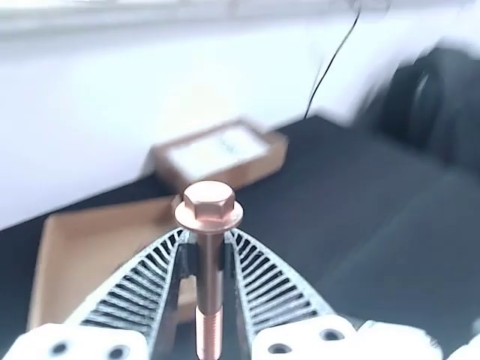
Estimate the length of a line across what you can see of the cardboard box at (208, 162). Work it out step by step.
Real size ≈ 23.5 cm
Endpoints: (161, 178), (286, 138)
Size in pixels = √((286 − 161)² + (178 − 138)²) = 131 px
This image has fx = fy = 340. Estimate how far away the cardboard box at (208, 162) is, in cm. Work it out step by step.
Depth = focal length × real size ÷ size in pixels = 340 × 23.5 ÷ 131 = 61.0 cm
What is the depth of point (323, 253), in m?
0.48
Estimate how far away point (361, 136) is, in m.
0.80
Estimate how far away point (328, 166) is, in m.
0.68
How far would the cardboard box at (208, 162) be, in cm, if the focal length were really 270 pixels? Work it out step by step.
Depth = focal length × real size ÷ size in pixels = 270 × 23.5 ÷ 131 = 48.4 cm
